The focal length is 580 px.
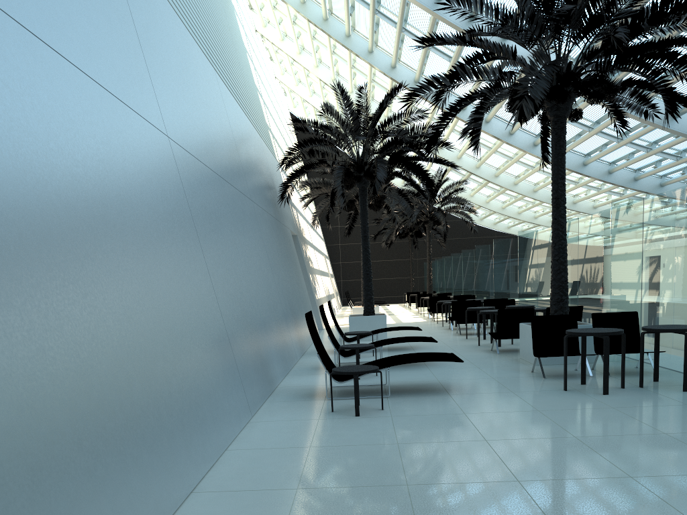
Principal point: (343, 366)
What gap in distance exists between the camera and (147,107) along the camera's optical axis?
234 inches

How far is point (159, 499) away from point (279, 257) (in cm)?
1009

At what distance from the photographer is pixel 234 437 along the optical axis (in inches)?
233

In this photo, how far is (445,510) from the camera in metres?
3.84

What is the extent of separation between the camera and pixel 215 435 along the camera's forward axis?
17.5 ft

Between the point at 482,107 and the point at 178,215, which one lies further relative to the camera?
the point at 482,107

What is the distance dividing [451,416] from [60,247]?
437 centimetres

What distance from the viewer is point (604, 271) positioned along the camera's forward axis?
1104 cm

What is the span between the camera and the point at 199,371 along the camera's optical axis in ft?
17.6

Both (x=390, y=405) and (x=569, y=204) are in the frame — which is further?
(x=569, y=204)

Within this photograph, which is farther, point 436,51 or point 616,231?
point 436,51

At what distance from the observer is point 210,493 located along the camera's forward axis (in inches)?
173

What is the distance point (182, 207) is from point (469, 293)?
18.8m

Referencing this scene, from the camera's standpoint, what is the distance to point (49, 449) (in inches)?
110

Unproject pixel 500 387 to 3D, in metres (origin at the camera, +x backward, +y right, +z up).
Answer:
(-7.99, 2.14, -0.30)

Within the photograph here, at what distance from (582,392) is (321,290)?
1725 cm

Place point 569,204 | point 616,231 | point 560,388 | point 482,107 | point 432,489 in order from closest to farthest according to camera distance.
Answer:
point 432,489 < point 560,388 < point 482,107 < point 616,231 < point 569,204

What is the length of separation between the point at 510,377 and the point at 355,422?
336 centimetres

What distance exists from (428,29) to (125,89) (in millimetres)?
13799

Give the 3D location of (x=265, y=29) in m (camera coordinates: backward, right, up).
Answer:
(-26.30, -3.51, 15.14)

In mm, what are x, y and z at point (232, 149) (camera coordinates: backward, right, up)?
(-10705, -2032, 3963)

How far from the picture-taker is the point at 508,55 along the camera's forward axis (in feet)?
31.2

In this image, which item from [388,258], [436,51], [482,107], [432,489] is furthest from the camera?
[388,258]
